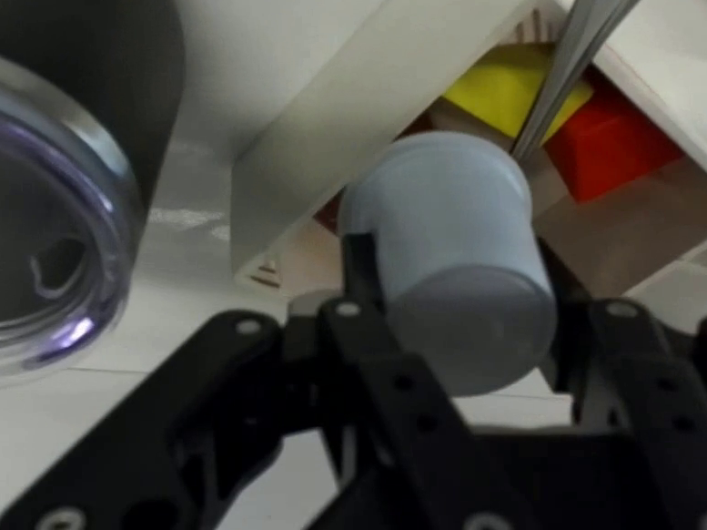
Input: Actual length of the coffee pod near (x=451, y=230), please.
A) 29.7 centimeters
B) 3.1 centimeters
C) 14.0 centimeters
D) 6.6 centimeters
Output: D) 6.6 centimeters
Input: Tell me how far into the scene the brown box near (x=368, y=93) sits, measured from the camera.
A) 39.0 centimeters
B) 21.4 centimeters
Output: B) 21.4 centimeters
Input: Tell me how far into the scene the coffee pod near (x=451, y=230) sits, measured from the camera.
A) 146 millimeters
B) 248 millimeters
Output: A) 146 millimeters
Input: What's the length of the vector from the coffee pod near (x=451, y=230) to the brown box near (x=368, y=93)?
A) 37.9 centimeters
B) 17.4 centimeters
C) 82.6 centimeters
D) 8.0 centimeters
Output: D) 8.0 centimeters
